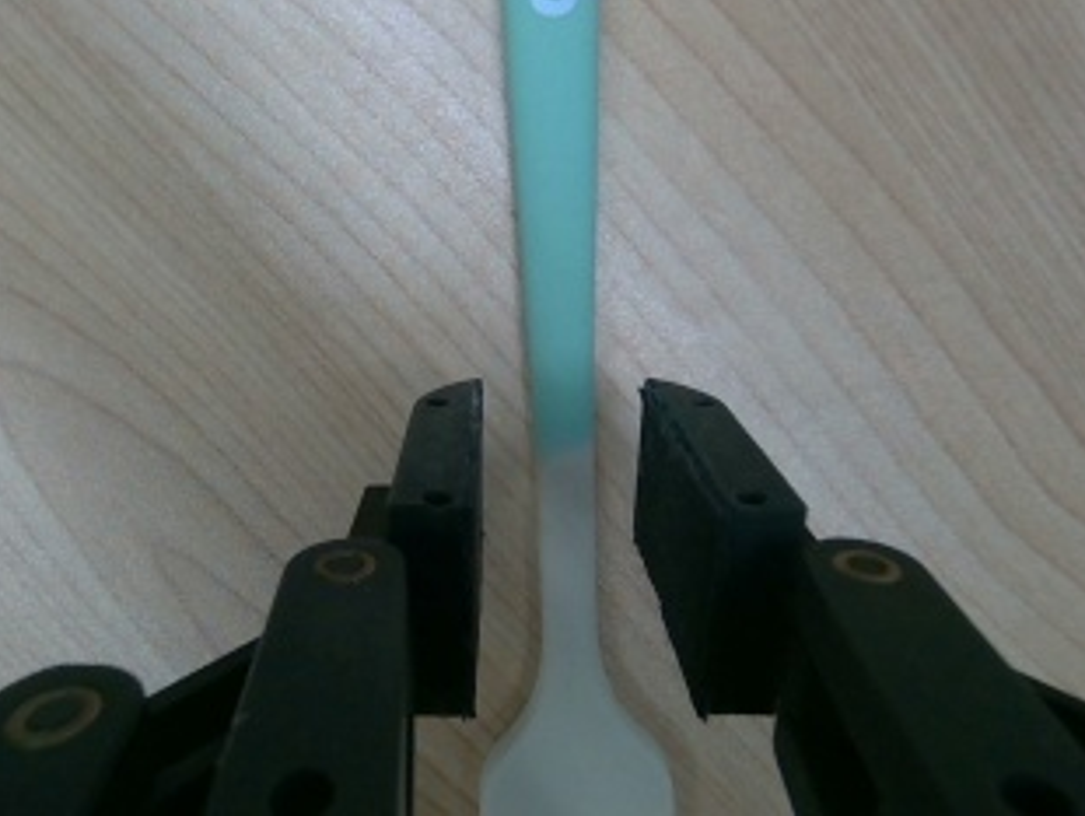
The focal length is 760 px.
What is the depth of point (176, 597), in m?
0.123
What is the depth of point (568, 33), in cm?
11.5
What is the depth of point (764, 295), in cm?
12.4
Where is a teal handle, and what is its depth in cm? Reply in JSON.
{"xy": [558, 253], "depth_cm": 11.7}
